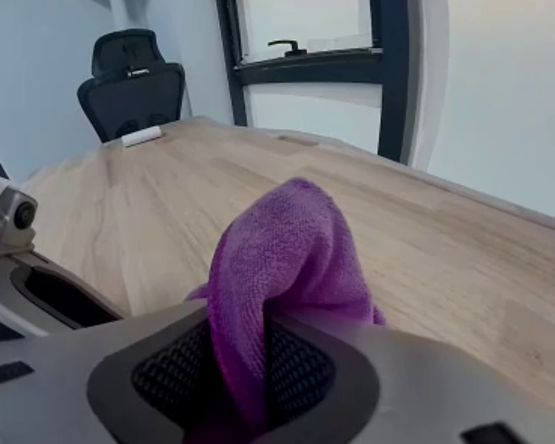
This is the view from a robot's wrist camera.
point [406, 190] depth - 285 mm
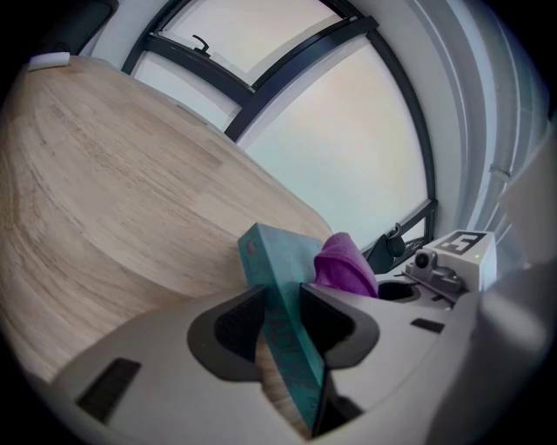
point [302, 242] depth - 156 mm
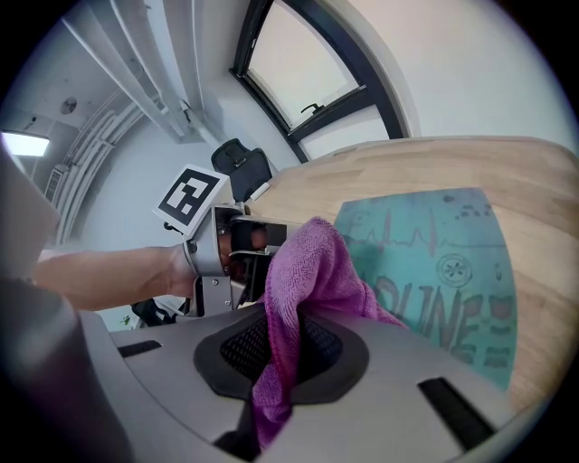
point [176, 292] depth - 120 mm
